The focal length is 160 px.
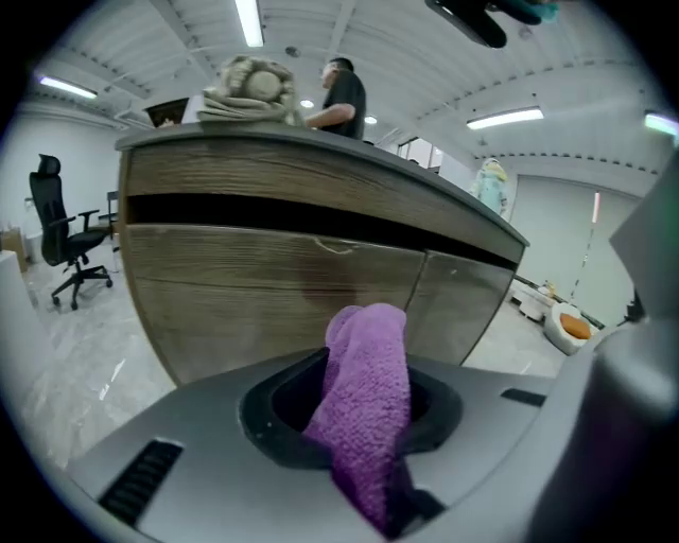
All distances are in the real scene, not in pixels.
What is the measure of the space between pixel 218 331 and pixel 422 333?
0.325 m

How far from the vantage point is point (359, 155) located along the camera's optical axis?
0.423 ft

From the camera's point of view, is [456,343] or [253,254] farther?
[456,343]

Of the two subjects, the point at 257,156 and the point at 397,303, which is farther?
the point at 397,303

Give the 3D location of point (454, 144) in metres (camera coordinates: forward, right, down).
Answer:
(2.498, 2.426, -2.702)

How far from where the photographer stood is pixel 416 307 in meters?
0.235

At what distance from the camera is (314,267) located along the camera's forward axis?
0.164 metres

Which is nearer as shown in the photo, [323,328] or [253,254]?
[253,254]

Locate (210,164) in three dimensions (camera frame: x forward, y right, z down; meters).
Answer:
(0.100, -0.113, -0.090)

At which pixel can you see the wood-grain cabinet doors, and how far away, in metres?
[265,296], 0.160 metres

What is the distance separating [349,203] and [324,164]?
0.138ft

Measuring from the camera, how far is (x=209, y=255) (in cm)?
12.9

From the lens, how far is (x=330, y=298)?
7.23 inches

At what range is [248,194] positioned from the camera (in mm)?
119

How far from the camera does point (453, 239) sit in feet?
0.652

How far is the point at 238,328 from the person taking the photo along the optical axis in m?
0.164

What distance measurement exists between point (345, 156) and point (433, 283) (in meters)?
0.210

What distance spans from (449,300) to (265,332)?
298mm

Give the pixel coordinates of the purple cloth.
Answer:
[372,360]
